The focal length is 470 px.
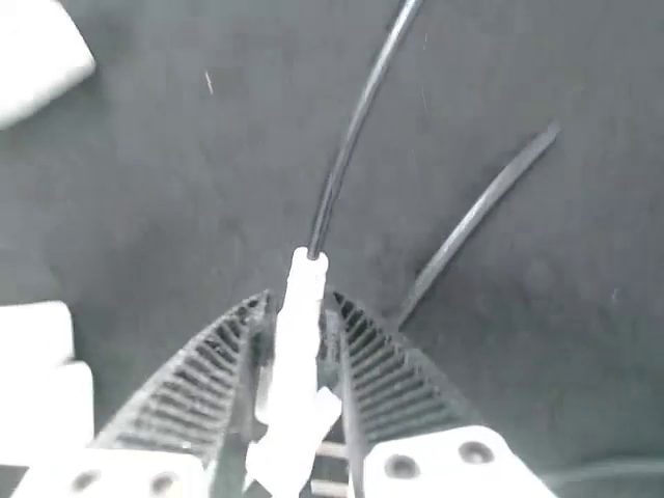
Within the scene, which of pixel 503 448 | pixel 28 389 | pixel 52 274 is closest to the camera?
pixel 503 448

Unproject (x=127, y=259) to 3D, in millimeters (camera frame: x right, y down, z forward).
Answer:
(-79, 7, 188)

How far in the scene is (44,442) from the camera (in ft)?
0.55

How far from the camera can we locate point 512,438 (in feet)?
0.59

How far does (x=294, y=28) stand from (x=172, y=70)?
51 mm

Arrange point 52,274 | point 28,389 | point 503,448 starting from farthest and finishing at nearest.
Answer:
point 52,274
point 28,389
point 503,448

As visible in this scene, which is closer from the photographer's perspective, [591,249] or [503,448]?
[503,448]

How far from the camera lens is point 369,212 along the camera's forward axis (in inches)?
7.26

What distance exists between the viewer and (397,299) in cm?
18.3

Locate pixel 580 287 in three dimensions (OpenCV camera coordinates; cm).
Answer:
(9.7, 1.7, 18.0)

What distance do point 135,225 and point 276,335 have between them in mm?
97

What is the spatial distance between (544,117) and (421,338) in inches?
3.83

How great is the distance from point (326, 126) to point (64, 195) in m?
0.11

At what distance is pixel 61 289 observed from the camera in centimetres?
18.9

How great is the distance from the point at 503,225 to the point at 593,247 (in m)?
0.04

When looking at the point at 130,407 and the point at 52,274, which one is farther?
the point at 52,274

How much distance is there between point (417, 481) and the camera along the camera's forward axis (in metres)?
0.07

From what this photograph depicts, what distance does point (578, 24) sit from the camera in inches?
7.16

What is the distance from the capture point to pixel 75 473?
0.235 ft

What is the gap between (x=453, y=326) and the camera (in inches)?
7.15

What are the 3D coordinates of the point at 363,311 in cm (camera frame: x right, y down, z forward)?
(0.9, 1.7, 11.7)

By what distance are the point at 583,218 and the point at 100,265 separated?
0.621ft
